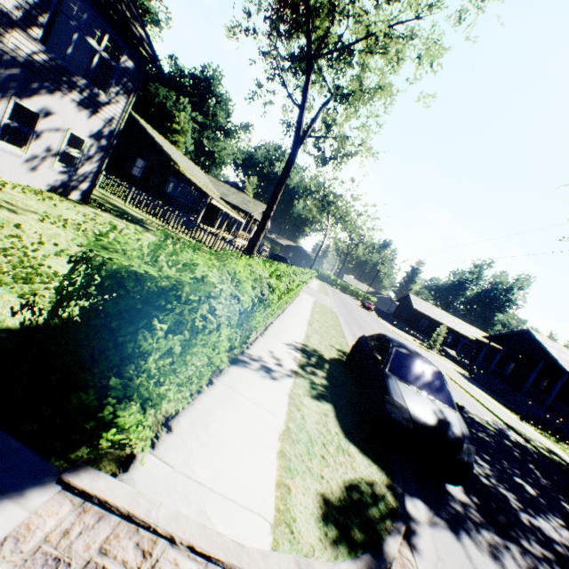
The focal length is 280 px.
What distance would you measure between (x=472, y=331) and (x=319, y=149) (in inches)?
1865

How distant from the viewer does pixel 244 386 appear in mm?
4551

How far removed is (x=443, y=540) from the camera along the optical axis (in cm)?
360

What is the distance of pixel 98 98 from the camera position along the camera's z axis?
36.6 ft

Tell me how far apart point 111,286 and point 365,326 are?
23.7 meters

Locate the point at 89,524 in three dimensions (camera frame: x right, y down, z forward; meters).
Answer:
(-1.34, 1.64, 1.95)

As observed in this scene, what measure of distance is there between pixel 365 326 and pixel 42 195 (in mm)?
21879

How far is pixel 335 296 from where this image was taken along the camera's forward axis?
148 feet

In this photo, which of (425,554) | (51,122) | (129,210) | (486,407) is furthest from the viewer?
(129,210)

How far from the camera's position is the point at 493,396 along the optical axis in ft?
76.0

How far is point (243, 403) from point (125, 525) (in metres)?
2.11

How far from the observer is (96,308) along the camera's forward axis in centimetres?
212

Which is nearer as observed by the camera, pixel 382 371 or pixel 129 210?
pixel 382 371

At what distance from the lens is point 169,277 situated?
2.03 meters

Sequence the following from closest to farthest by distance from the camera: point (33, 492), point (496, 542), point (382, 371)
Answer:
point (33, 492), point (496, 542), point (382, 371)

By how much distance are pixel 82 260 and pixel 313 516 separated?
10.5 ft

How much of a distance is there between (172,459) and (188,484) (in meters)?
0.28

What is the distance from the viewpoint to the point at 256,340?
22.4 feet

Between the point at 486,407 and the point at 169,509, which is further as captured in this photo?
the point at 486,407

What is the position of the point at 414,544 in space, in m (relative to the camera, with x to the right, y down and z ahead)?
(1.51, 3.01, 3.29)

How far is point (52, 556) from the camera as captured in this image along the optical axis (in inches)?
67.4

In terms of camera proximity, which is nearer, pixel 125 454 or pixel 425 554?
pixel 125 454

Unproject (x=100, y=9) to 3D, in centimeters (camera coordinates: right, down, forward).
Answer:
(-629, -938, 970)
